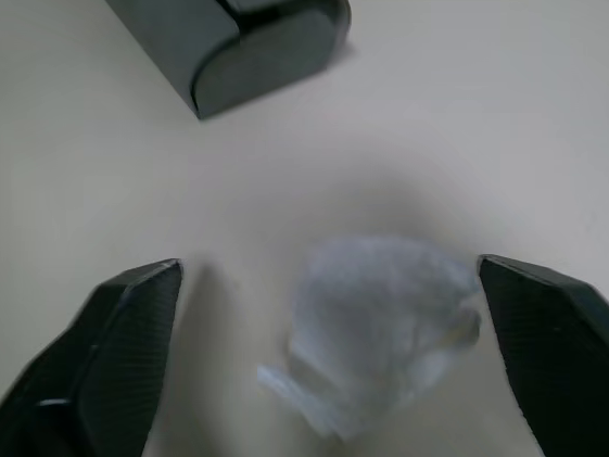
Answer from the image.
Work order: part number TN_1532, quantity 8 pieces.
> At what distance from the camera does the crumpled white tissue at column 379, row 329 appear? (in cm) Return JSON.
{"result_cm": 11.3}
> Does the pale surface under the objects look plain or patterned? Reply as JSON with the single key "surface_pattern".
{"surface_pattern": "plain"}
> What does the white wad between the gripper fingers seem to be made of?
Thin paper or a similar thin sheet
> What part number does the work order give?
The part number in the work order is TN_1532.
> How far does the spot at column 252, row 441 sit from the crumpled white tissue at column 379, row 329? (in cm) Return JSON.
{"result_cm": 4.3}
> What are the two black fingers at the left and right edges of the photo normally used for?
They are used to grasp and hold objects.
> The spot at column 151, row 13 and the spot at column 252, row 421: which of them is farther from the lens? Return JSON.
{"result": "spot at column 151, row 13"}
